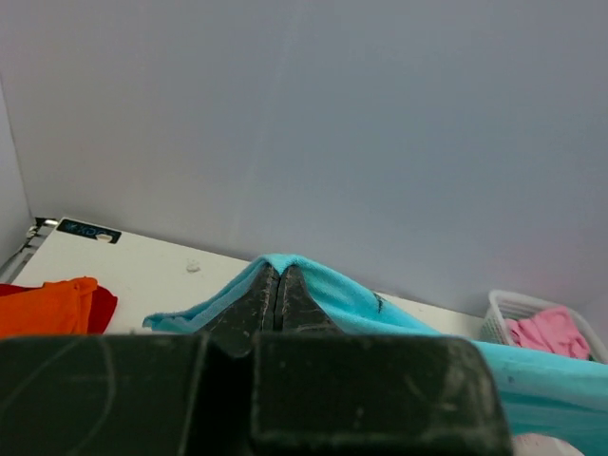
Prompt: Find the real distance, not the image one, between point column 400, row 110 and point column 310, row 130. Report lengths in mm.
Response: 139 mm

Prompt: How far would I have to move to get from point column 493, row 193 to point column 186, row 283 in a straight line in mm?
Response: 579 mm

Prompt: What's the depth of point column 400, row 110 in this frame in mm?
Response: 559 mm

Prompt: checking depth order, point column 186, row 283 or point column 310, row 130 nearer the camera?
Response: point column 310, row 130

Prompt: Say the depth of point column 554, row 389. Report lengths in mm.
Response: 181 mm

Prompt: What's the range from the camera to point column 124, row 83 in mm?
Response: 536 mm

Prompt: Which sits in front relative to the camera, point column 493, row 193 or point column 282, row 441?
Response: point column 282, row 441

